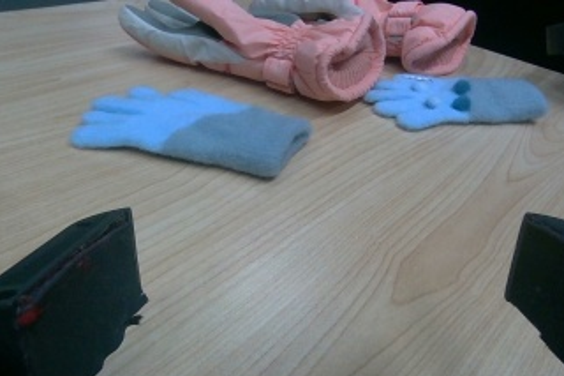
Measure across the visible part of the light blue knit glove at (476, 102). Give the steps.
Real size ≈ 13.1 cm
Edges: (371, 102), (545, 102)
Apparent size = 545 - 371 = 174 px
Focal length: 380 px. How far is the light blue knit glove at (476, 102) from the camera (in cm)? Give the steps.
Depth = focal length · real size / apparent size = 380 · 13.1 / 174 = 28.6 cm
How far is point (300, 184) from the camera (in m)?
0.208
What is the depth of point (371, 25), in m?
0.286
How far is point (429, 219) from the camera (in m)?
0.195
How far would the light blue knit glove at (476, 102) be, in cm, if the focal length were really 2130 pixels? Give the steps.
Depth = focal length · real size / apparent size = 2130 · 13.1 / 174 = 160.4 cm
